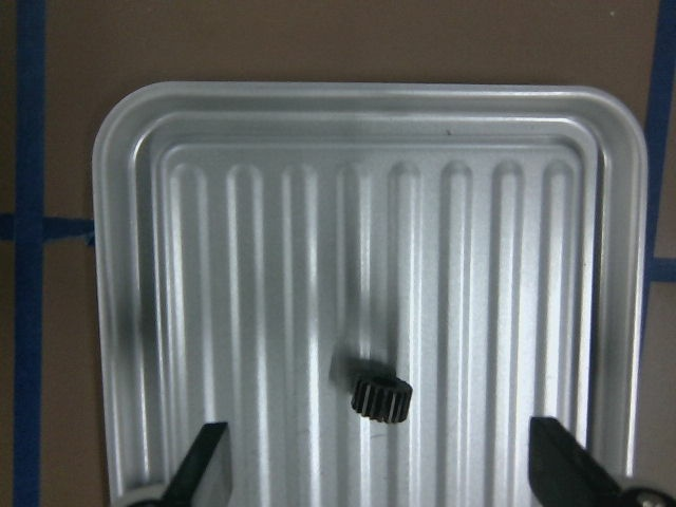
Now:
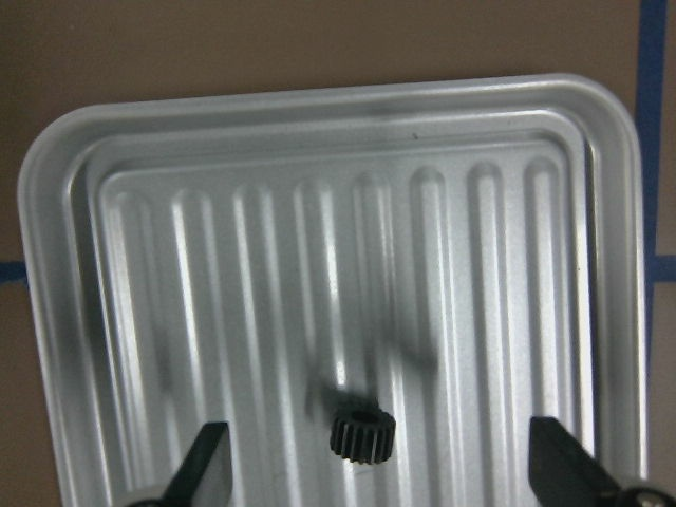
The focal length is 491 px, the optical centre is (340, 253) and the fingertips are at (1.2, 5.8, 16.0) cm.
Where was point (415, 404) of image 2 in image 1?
[429, 375]
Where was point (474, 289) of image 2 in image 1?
[491, 275]
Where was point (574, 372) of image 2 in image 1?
[573, 357]
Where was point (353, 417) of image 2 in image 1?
[374, 381]
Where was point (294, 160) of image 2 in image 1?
[339, 145]
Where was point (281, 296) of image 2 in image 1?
[317, 268]
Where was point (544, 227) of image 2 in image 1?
[557, 224]
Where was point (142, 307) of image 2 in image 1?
[191, 269]
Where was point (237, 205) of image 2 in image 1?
[285, 183]
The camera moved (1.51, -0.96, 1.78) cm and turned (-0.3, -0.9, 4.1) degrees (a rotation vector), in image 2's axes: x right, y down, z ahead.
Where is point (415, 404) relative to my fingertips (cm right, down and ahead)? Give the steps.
In image 1: (429, 375)
Lens distortion: small
Corrected for the turn = (429, 375) rotated by (0.3, 0.9, -4.1) degrees = (445, 366)
Parallax in y = 366 - 404 = -38 px
Pixels from centre = 366 - 253 = 113 px
Depth = (focal length · move down - pixels from centre · move ahead) / parallax = (491 · (-0.96) - 113 · 1.78) / (-38) = (-471.36 - 201.14) / (-38) = -672.5 / (-38) = 17.7 cm
Right of the camera = (x - centre x) · depth / focal length = (415 - 340) · 17.7 / 491 = 2.7 cm
Down from the camera = (y - centre y) · depth / focal length = (404 - 253) · 17.7 / 491 = 5.4 cm
From the fingertips = (right, down, depth) - fingertips = (2.7, 5.4, 17.7) - (1.2, 5.8, 16.0) = (1.5, -0.4, 1.7) cm
If I closed now, would that point be between the fingertips? no
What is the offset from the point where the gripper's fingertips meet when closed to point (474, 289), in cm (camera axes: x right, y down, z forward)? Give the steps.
In image 1: (491, 275)
Lens distortion: small
Corrected for the turn = (491, 275) rotated by (0.3, 0.9, -4.1) degrees = (501, 261)
Parallax in y = 261 - 289 = -28 px
Pixels from centre = 261 - 253 = 8 px
Depth = (focal length · move down - pixels from centre · move ahead) / parallax = (491 · (-0.96) - 8 · 1.78) / (-28) = (-471.36 - 14.24) / (-28) = -485.6 / (-28) = 17.3 cm
Right of the camera = (x - centre x) · depth / focal length = (474 - 340) · 17.3 / 491 = 4.7 cm
Down from the camera = (y - centre y) · depth / focal length = (289 - 253) · 17.3 / 491 = 1.3 cm
From the fingertips = (right, down, depth) - fingertips = (4.7, 1.3, 17.3) - (1.2, 5.8, 16.0) = (3.5, -4.5, 1.3) cm
If I closed now, would that point be between the fingertips? no
